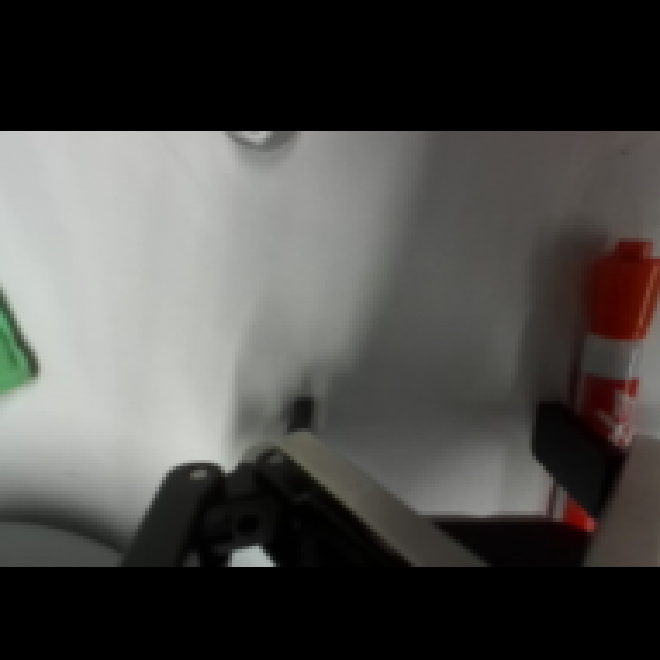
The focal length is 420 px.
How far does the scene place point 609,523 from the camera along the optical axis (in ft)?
0.248

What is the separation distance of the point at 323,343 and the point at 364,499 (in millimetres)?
67

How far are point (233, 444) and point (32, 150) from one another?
11.3 centimetres

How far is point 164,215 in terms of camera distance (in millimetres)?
135

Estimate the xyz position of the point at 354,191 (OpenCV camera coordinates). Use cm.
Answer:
(0.8, -4.2, 13.0)

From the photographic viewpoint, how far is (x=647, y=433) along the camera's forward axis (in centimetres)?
14.5

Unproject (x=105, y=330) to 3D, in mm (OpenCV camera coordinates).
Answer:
(-77, 0, 146)

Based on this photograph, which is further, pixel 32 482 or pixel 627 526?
pixel 32 482

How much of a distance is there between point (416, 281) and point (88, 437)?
0.437ft

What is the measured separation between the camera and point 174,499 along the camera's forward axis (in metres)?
0.091

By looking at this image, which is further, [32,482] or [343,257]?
[32,482]

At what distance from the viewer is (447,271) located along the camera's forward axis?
135 mm

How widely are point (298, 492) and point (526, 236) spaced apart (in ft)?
0.337

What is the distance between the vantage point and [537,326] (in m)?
0.138

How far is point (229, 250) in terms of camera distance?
0.449ft

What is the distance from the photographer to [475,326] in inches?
5.48

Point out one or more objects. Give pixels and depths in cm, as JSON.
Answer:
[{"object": "red pen", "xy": [620, 333], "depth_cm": 11.9}]

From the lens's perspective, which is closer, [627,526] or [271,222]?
[627,526]
